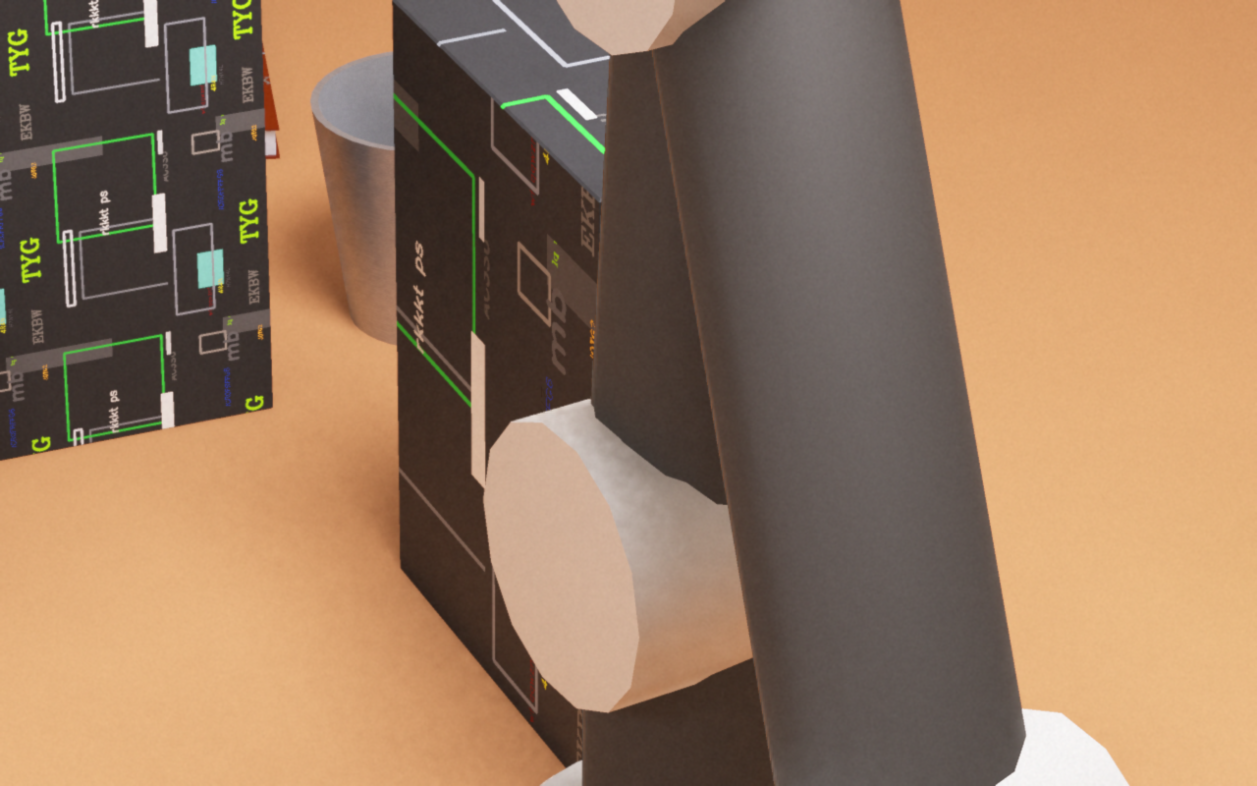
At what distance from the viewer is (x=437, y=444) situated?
160.2cm

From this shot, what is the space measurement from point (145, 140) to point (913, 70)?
1.470 ft

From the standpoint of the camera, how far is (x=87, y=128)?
1.674 metres

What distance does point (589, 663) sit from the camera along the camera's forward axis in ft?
4.537

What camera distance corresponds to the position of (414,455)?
5.331 feet

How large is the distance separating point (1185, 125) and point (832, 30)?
750 millimetres

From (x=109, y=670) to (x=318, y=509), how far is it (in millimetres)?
125

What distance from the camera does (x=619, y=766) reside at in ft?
4.656

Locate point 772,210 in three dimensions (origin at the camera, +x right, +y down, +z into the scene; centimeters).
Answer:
(3.8, -4.8, 124.3)

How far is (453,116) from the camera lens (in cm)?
152.5

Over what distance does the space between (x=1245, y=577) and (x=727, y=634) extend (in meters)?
0.351

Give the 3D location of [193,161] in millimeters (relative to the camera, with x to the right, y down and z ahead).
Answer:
(-157, -83, 1697)

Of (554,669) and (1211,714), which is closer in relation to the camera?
(554,669)

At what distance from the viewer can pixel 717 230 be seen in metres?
1.252

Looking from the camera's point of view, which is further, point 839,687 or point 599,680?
point 599,680

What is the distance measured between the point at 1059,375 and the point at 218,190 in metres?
0.330

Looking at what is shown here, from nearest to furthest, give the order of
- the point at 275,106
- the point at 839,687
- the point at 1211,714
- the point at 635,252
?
the point at 839,687 → the point at 635,252 → the point at 1211,714 → the point at 275,106

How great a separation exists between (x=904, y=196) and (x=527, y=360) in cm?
28.2

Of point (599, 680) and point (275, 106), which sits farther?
point (275, 106)

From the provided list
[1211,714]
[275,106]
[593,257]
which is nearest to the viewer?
[593,257]

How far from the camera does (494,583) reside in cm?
158.1

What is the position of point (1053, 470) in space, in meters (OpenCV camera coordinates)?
(0.156, 0.028, 1.729)

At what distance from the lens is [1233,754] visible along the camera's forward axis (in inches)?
61.80
